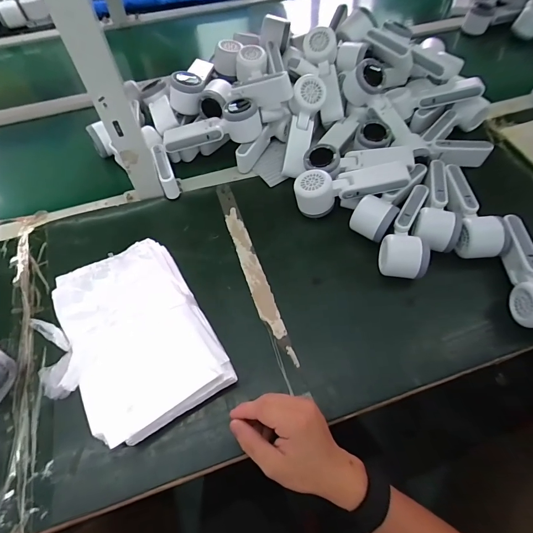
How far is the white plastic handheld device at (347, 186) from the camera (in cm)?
52.5
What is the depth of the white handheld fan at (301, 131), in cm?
57.9
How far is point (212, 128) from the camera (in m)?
0.543
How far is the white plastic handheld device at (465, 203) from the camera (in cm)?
50.5
